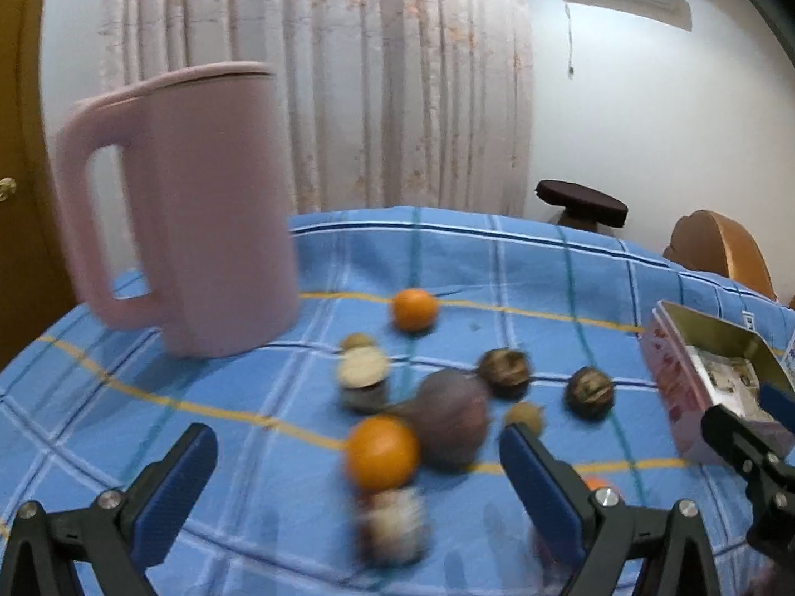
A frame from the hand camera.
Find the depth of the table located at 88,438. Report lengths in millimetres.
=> about 174 mm
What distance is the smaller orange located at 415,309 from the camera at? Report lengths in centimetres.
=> about 26.0 cm
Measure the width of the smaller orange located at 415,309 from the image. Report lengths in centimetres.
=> about 4.0 cm
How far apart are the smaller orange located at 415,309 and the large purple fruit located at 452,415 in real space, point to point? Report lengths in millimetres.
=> about 122 mm
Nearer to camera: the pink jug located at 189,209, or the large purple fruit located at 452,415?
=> the large purple fruit
